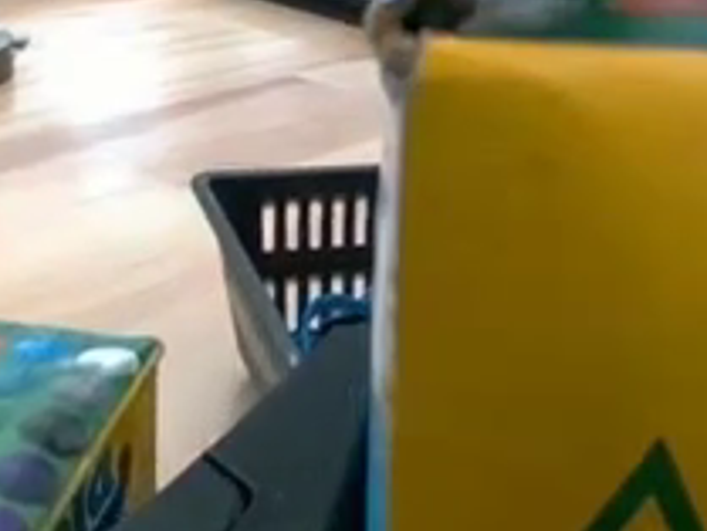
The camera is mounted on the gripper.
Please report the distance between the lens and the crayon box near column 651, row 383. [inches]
2.3 inches
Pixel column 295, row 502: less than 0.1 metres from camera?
yep
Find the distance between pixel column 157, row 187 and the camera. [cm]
43.5 centimetres
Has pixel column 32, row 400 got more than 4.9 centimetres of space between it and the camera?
yep
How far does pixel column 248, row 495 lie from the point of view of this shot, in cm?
7.2 centimetres
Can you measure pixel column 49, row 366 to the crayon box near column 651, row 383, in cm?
8.4 centimetres
